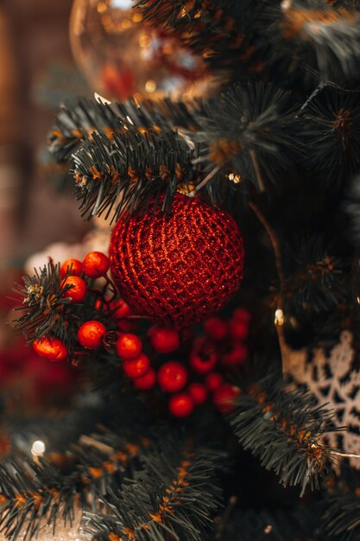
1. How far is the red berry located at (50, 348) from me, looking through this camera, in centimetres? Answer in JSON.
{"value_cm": 43.2}
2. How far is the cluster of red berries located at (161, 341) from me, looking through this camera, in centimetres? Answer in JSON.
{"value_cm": 48.3}
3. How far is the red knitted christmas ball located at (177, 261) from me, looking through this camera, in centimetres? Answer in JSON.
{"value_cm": 43.1}
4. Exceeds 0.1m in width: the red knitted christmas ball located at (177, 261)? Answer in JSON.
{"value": false}
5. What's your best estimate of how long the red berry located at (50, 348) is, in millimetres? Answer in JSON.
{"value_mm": 19}
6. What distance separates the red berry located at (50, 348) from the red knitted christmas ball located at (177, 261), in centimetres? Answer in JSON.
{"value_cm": 8.5}
